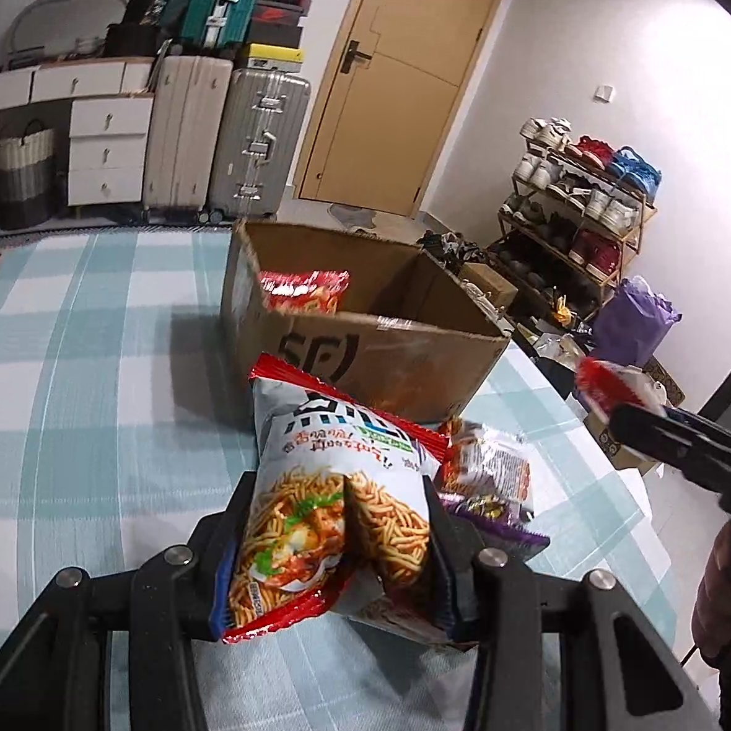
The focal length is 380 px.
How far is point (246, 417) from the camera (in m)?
0.289
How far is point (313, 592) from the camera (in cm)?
8.2
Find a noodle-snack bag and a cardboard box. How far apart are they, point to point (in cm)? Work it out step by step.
Noodle-snack bag: at (337, 500), depth ≈ 8.8 cm
Cardboard box: at (499, 291), depth ≈ 150.0 cm
Difference across the image ≈ 81.8 cm
Depth difference = 150.0 - 8.8 = 141.2 cm
Total distance = sqrt(difference across the image^2 + depth difference^2) = sqrt(81.8^2 + 141.2^2) = 163.2 cm
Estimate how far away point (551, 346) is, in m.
1.090
